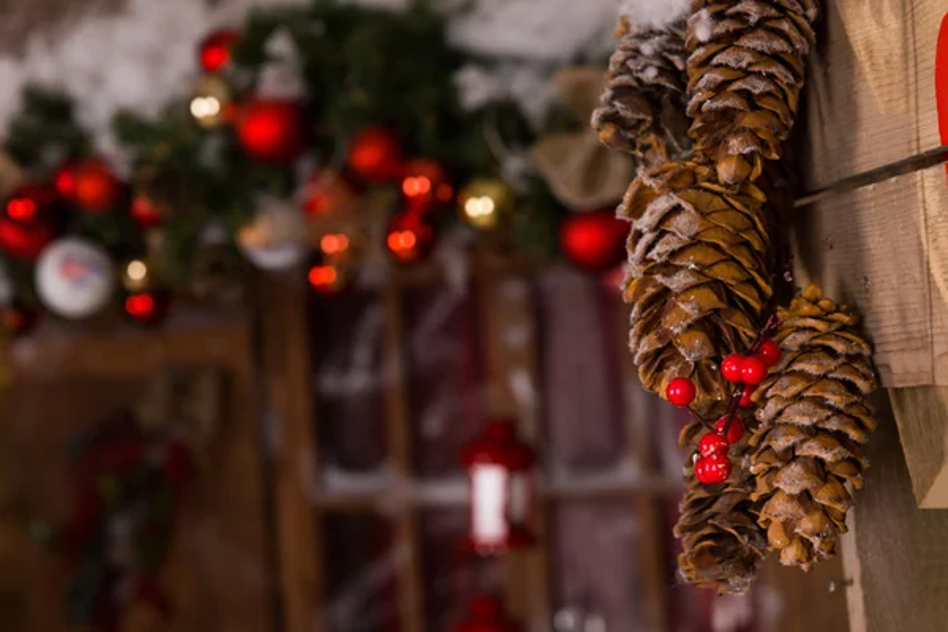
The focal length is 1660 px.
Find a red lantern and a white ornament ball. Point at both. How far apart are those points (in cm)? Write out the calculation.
Red lantern: at (500, 489), depth ≈ 159.3 cm
White ornament ball: at (75, 278), depth ≈ 162.8 cm
Offset in the image plane ≈ 46.1 cm
Depth offset = 162.8 - 159.3 = 3.5 cm
Total distance = √(offset in the image plane² + depth offset²) = √(46.1² + 3.5²) = 46.2 cm
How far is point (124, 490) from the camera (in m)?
1.846
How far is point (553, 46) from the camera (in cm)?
146.6
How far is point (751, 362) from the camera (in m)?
0.969
